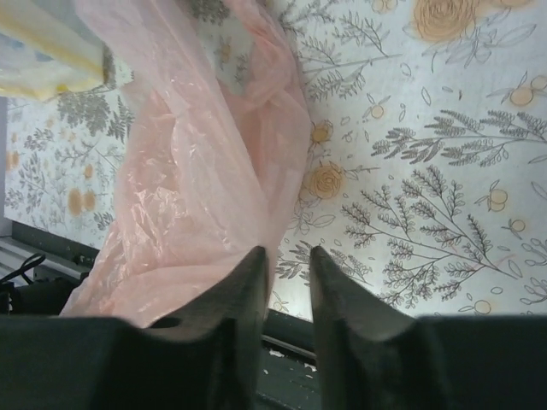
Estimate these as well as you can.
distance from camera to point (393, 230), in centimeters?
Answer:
About 26cm
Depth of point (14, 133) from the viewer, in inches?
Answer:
About 26in
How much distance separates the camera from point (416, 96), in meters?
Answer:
About 0.25m
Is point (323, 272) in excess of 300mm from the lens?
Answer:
No
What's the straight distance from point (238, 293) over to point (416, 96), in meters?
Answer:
About 0.21m
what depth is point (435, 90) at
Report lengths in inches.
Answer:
About 9in
